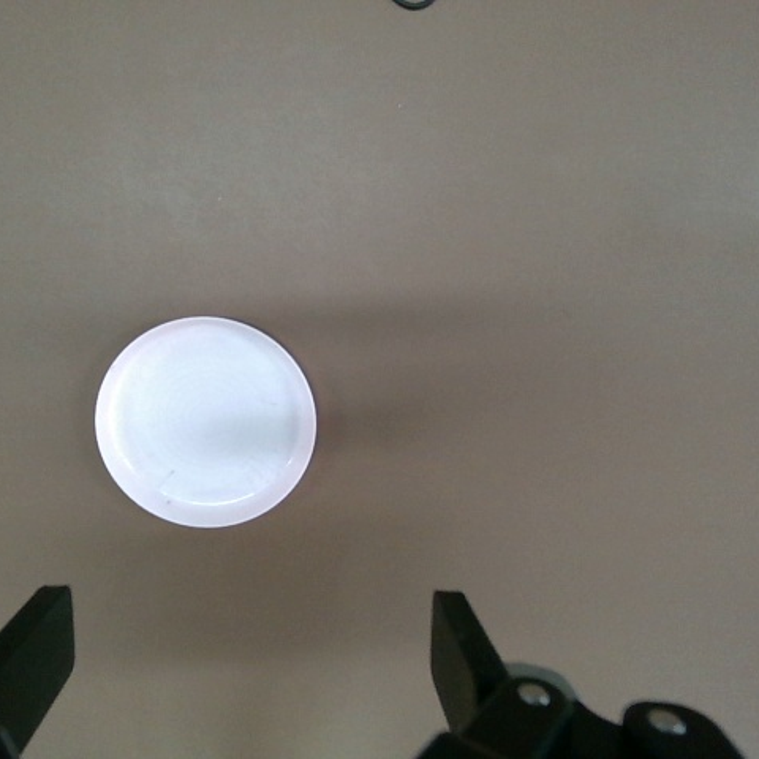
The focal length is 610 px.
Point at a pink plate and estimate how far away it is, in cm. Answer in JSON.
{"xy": [204, 422], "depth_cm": 53.2}
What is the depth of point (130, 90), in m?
0.476
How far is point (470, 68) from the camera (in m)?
0.481
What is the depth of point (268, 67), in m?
0.476
